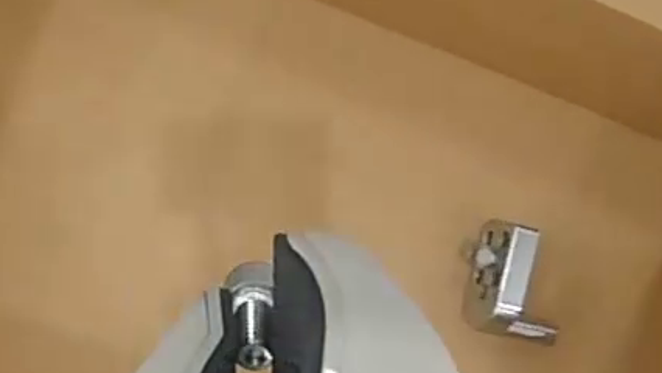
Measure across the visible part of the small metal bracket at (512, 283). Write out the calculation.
Real size ≈ 4.2 cm
Endpoints: (512, 223), (512, 336)
Size in the image = 336 − 223 = 113 px
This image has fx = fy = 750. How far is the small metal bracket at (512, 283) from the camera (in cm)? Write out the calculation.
Depth = focal length × real size ÷ size in the image = 750 × 4.2 ÷ 113 = 27.9 cm
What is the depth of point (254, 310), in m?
0.125
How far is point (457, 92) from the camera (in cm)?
29.4
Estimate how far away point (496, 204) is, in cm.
29.4
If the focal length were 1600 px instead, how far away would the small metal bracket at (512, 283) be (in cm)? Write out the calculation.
Depth = focal length × real size ÷ size in the image = 1600 × 4.2 ÷ 113 = 59.5 cm
